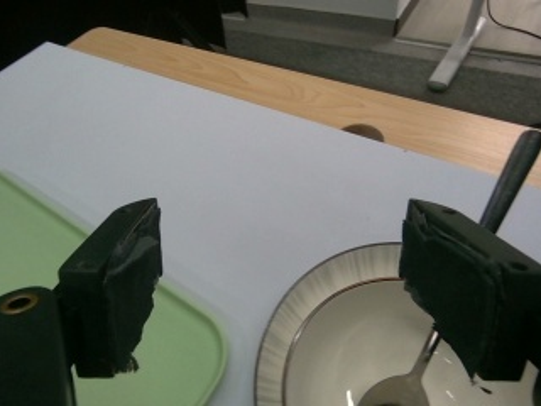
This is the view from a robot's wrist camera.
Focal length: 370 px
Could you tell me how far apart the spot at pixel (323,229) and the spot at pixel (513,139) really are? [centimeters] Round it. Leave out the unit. 22
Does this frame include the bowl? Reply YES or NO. YES.
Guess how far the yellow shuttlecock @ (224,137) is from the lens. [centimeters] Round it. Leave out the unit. No yellow shuttlecock in this image.
